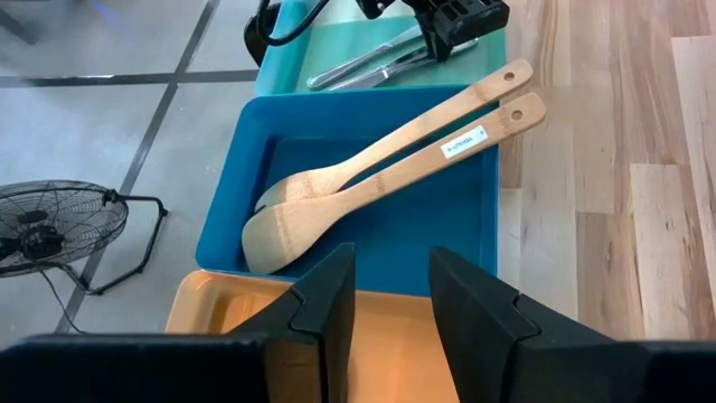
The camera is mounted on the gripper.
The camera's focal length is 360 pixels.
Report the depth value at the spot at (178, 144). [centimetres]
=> 181.1 cm
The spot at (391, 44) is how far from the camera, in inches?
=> 17.7 in
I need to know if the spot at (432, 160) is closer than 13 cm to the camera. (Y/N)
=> N
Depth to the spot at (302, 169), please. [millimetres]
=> 415 mm
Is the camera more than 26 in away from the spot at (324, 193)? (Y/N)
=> N
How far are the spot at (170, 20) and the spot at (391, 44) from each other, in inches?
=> 95.1 in
